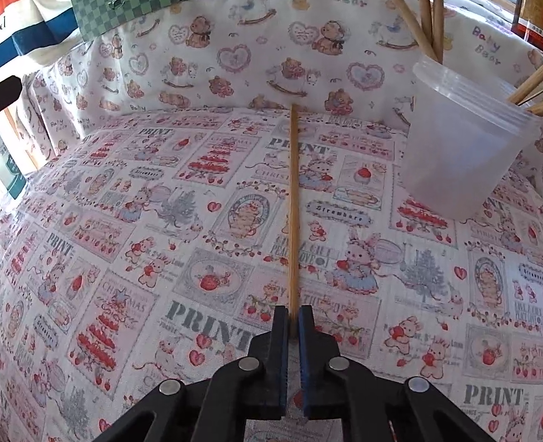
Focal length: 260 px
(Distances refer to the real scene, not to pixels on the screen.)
The distance of the spot at pixel (x=307, y=345) from the spot at pixel (x=300, y=89) is about 24 centimeters.
Judging by eye, the spot at pixel (x=341, y=65) is 21 centimeters from the camera.
The depth of the spot at pixel (x=300, y=158) is 21 centimeters.
The camera is separated from the spot at pixel (x=300, y=89) by 24 centimeters.
The spot at pixel (x=307, y=345) sits 9 centimeters from the camera.
The distance from the camera to the spot at pixel (x=309, y=396) is 6 centimeters.
Going straight from the spot at pixel (x=290, y=214) to the spot at pixel (x=309, y=396) covers 12 centimeters.
